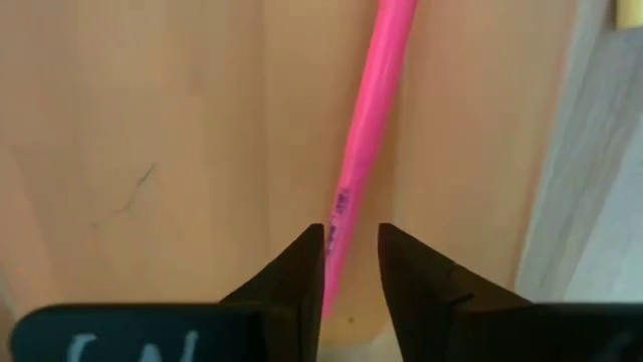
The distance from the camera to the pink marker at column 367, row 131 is 11 centimetres.
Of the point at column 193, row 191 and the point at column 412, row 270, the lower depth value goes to the point at column 412, row 270.
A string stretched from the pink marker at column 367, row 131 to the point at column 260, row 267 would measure 7 centimetres.
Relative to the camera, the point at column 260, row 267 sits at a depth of 14 centimetres.
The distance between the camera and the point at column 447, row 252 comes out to 14 centimetres.
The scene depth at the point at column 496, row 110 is 12 centimetres.
